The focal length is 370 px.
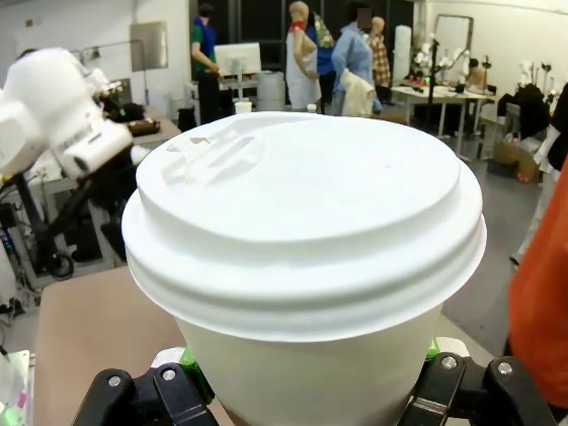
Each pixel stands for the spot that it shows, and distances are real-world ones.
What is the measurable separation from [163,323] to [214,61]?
4.03m

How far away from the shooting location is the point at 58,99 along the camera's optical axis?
374mm

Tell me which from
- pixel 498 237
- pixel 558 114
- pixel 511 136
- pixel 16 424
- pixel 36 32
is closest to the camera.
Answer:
pixel 16 424

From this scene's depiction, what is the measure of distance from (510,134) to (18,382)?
4.94 m

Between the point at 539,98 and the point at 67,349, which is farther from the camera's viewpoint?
the point at 539,98

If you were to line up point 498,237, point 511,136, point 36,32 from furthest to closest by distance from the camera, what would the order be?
point 36,32 > point 511,136 > point 498,237

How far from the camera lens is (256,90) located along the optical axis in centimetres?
511.6

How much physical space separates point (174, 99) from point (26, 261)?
434.1cm

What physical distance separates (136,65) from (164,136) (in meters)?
4.32

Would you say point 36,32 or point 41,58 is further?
point 36,32

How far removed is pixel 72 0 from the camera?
14.379 feet

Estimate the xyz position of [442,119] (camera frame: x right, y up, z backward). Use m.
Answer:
(1.985, 1.173, -4.232)

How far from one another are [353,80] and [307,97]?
19.59 inches

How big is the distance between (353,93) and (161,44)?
4.16 meters

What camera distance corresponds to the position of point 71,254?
235.9 cm

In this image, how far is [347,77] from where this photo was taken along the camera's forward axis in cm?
265.0

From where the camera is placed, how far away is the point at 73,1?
439.8 cm

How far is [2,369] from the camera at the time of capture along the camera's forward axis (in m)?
0.59

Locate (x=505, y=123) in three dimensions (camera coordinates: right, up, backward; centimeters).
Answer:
(271.1, 110.3, -386.6)

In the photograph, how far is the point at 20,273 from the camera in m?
2.04

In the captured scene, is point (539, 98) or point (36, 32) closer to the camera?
point (539, 98)

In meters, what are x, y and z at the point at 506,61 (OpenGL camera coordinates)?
(3.940, 2.719, -5.322)

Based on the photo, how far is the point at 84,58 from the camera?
489.4cm
